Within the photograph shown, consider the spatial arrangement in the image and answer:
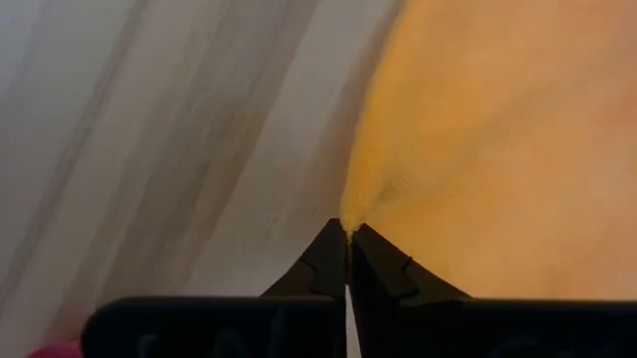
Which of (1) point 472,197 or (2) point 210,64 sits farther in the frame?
(1) point 472,197

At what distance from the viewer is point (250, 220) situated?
0.373ft

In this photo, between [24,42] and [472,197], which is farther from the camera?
[472,197]

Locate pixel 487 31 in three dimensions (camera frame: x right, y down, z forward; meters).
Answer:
(0.062, -0.057, 0.120)

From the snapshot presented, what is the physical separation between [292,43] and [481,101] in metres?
0.073

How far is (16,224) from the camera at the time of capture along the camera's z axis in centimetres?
9.4

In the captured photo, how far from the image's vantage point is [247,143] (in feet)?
0.362

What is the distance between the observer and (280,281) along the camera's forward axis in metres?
0.064

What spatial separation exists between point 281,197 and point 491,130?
0.274ft

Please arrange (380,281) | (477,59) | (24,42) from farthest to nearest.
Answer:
(477,59), (24,42), (380,281)

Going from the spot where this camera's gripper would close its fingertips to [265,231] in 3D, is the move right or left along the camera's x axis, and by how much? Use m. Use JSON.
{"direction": "left", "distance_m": 0.030}

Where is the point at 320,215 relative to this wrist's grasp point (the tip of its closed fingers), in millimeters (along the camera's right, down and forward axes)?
(-10, -7, 11)

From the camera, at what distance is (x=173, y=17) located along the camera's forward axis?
0.099 meters

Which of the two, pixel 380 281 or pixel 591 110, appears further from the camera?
pixel 591 110

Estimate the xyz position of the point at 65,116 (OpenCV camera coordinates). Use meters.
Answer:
(-0.076, -0.019, 0.094)

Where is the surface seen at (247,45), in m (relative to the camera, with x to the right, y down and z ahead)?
(-0.024, -0.045, 0.106)

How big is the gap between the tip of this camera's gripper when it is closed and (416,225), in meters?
0.029

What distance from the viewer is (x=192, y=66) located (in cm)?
10.2

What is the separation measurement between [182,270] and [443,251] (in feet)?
0.319

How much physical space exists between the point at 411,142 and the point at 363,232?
4.4cm

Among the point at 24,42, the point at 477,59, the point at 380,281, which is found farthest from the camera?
the point at 477,59

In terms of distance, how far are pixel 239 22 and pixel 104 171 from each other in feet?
0.210

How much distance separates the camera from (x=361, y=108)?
11.8 cm

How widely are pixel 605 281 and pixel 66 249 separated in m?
0.221

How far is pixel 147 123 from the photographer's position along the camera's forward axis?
10.1cm

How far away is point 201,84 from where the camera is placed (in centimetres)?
10.4

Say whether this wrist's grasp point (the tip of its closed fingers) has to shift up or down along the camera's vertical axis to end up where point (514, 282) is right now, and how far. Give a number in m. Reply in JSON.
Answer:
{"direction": "down", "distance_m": 0.025}
